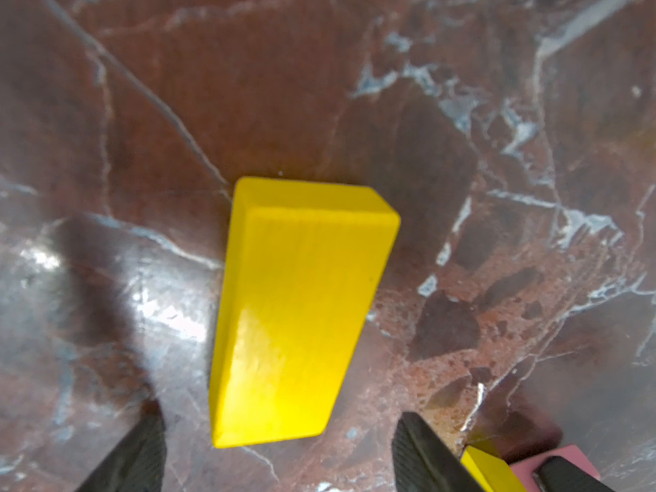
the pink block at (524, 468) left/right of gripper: Right
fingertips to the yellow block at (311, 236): 5.9 cm
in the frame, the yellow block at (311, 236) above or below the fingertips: Above
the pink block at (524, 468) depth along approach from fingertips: 3.8 cm
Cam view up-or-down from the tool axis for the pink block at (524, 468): Down
